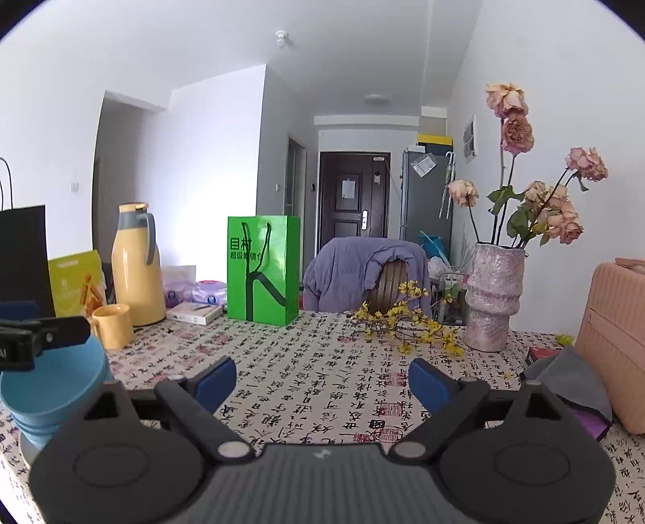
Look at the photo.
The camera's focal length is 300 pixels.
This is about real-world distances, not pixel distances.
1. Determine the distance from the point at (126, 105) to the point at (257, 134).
Approximately 2.32 m
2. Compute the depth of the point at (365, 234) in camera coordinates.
Approximately 5.00 m
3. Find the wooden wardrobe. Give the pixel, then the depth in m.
No wooden wardrobe in view
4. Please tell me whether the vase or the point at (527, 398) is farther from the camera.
The vase
